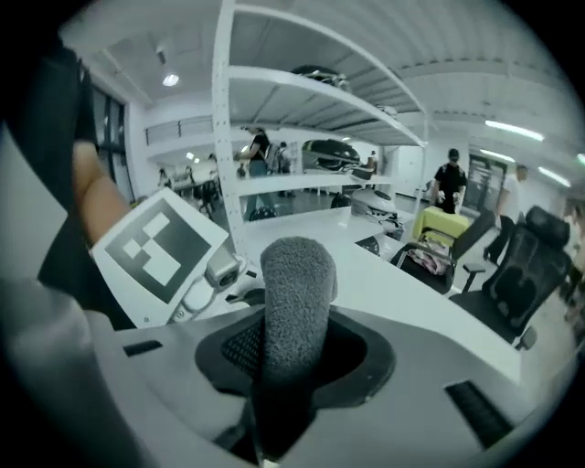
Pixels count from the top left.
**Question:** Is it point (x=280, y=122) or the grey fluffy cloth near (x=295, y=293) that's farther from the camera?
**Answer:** Point (x=280, y=122), I'd say.

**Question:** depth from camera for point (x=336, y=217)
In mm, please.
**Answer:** 1243 mm, roughly.

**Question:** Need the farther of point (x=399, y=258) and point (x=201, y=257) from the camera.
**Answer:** I'd go with point (x=399, y=258).

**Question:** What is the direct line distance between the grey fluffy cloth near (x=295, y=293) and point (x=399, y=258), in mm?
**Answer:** I get 1121 mm.

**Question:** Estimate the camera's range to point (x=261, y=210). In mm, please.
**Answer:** I'd say 1321 mm.

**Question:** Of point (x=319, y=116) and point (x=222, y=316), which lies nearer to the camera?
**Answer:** Should be point (x=222, y=316).

